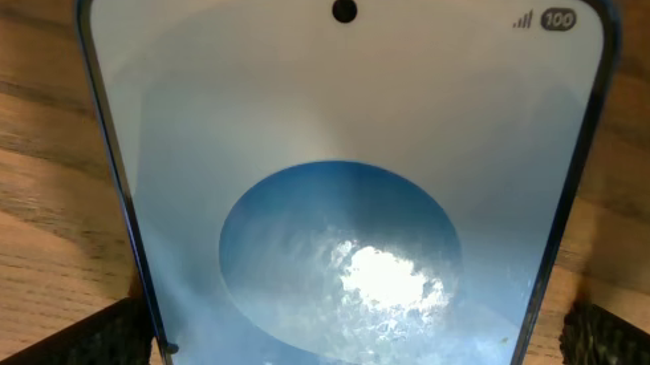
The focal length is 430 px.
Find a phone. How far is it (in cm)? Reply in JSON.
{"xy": [350, 109], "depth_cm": 6.6}
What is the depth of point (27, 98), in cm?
7.4
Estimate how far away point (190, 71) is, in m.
0.064
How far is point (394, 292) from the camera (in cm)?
8.2
